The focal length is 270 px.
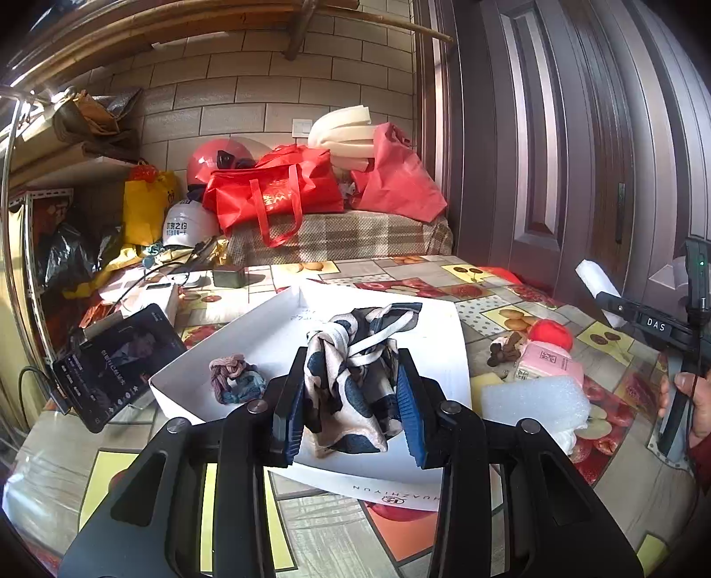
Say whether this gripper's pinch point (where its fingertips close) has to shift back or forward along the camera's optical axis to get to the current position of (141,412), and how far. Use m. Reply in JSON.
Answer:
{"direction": "forward", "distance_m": 0.053}

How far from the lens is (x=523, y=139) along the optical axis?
0.735m

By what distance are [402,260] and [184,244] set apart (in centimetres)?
67.6

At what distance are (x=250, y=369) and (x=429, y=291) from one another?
39.4cm

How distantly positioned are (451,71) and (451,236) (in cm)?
68.9

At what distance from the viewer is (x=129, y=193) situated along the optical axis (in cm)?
60.0

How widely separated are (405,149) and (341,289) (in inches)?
25.16

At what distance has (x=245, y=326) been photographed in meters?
0.316

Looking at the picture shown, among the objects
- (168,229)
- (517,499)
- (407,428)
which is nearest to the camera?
(517,499)

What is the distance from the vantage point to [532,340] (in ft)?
0.940

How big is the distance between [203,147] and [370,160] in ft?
1.927

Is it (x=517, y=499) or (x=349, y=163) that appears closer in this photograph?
(x=517, y=499)

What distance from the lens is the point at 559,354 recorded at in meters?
0.221

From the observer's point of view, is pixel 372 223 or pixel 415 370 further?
pixel 372 223

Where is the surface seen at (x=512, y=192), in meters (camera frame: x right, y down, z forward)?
(0.598, -0.368, 0.843)

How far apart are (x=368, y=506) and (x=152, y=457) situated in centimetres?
14.7

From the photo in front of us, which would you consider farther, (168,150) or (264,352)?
(168,150)

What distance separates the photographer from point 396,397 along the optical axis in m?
0.104

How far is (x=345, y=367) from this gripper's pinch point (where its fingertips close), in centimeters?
3.8

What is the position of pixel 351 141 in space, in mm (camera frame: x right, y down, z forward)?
(-1, -500, 817)

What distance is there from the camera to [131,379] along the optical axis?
0.193 m

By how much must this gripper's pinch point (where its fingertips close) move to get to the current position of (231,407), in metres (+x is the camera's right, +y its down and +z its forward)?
(-0.108, 0.070, 0.084)

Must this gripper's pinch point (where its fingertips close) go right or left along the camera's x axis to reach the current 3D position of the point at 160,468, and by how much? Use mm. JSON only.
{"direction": "left", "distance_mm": 51}

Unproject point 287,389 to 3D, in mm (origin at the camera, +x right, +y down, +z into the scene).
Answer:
(-21, 33, 86)

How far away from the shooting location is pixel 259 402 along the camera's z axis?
7.9 centimetres

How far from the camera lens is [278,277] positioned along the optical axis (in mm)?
601

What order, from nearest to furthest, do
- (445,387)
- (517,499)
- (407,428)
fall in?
(517,499) → (407,428) → (445,387)
